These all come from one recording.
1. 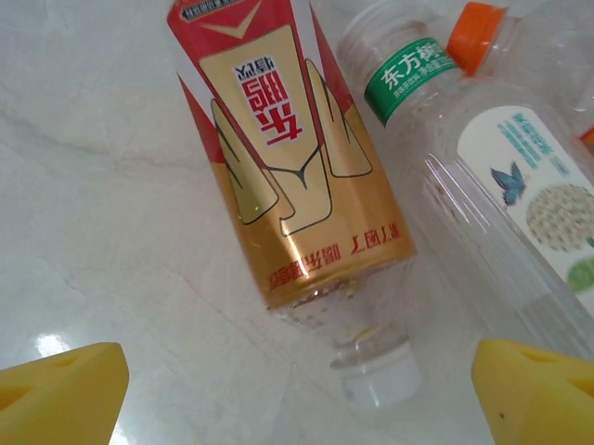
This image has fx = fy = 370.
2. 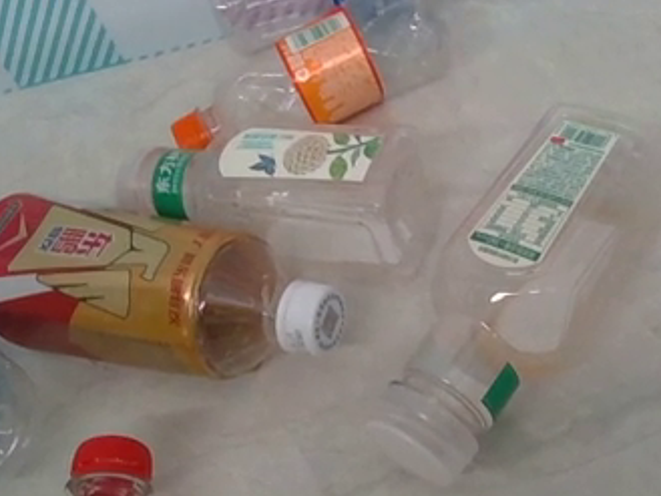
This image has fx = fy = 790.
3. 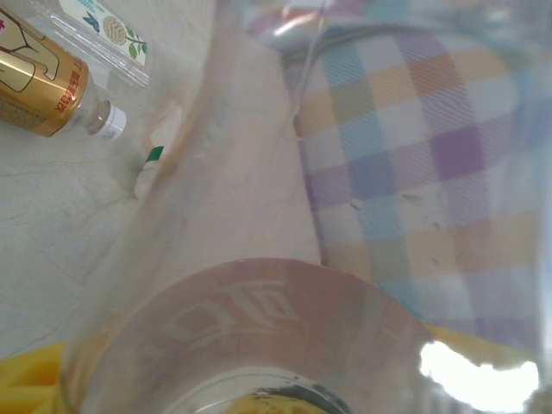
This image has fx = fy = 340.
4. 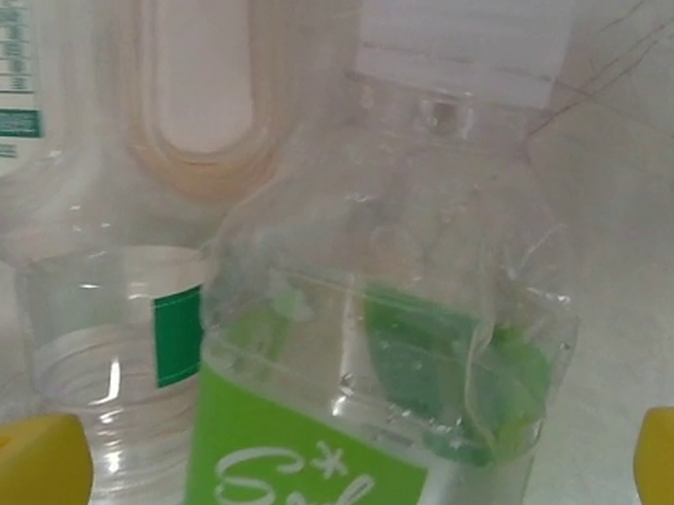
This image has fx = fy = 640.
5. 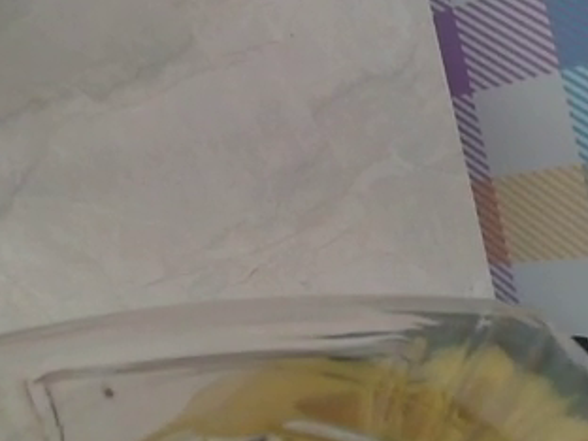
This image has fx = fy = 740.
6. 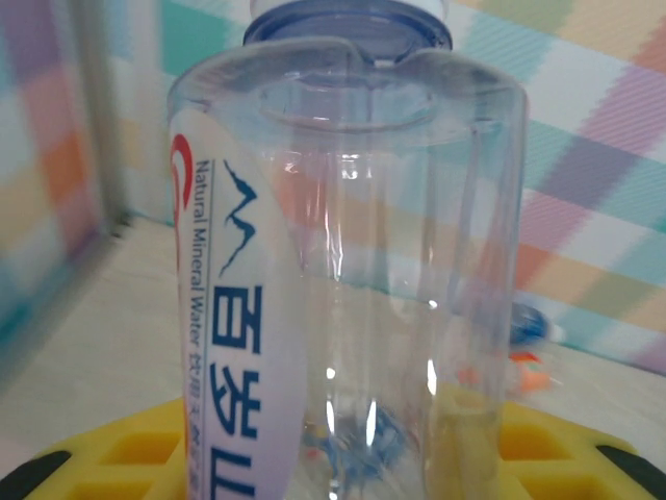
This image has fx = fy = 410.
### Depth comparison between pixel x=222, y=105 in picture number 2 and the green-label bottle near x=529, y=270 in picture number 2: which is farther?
Pixel x=222, y=105 in picture number 2.

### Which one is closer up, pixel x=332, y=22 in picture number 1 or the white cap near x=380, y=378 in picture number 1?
The white cap near x=380, y=378 in picture number 1.

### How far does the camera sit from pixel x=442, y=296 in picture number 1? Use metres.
0.18 m.

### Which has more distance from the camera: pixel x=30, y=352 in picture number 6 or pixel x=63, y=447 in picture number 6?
Pixel x=30, y=352 in picture number 6.

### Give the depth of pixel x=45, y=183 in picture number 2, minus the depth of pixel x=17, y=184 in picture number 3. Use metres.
0.27 m.

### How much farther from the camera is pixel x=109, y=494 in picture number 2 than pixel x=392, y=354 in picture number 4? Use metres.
0.20 m.

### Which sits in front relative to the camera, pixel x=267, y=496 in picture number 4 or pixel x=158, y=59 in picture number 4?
Pixel x=267, y=496 in picture number 4.

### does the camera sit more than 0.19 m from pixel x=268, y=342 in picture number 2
Yes.

